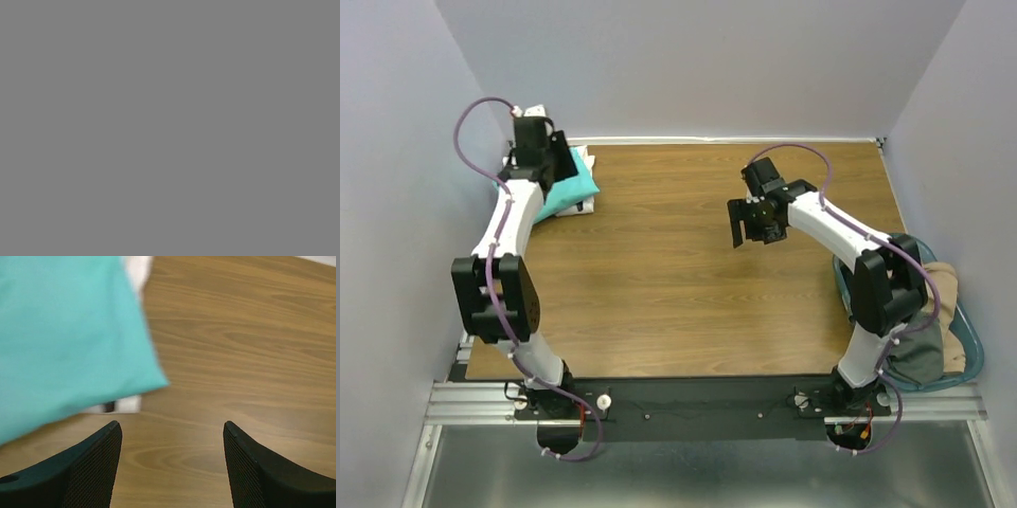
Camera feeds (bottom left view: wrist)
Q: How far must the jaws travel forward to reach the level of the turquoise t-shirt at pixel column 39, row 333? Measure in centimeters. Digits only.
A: 12.6
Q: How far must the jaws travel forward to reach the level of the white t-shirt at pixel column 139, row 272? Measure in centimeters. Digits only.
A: 24.4
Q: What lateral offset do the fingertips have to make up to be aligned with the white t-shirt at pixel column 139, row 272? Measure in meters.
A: 0.045 left
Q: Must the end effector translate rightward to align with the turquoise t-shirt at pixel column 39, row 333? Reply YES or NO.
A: NO.
